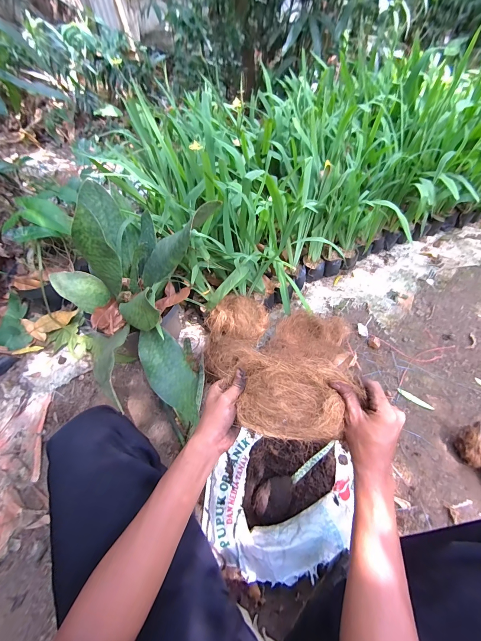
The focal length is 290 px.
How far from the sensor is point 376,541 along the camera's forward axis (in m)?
0.34

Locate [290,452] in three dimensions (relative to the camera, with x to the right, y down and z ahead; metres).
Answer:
(0.124, 0.326, 0.702)

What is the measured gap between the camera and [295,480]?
652 millimetres

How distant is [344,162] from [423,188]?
26.4 centimetres

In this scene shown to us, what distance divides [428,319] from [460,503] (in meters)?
0.57

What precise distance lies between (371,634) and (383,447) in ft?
0.62

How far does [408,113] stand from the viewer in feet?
3.44

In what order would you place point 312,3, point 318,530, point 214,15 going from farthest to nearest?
point 312,3 > point 214,15 > point 318,530

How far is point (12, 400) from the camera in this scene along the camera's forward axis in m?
0.86

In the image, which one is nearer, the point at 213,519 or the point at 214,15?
the point at 213,519

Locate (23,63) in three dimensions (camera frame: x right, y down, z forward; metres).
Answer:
(-1.432, -1.700, 1.887)

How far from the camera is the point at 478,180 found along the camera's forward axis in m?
1.08

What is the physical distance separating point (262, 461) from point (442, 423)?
51.8 cm

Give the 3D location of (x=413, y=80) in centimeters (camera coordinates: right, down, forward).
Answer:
(62.9, -87.3, 103.6)

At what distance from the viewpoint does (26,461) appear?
2.446ft

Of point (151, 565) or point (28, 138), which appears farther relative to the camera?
point (28, 138)

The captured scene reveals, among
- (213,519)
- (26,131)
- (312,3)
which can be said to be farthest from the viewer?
(26,131)

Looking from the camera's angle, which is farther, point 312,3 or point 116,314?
point 312,3

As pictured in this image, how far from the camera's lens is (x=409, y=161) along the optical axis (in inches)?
38.16

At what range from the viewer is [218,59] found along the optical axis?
1661 mm

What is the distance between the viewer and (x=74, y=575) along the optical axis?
369 mm

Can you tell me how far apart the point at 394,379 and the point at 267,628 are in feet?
2.17

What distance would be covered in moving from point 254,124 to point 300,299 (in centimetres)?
89.0
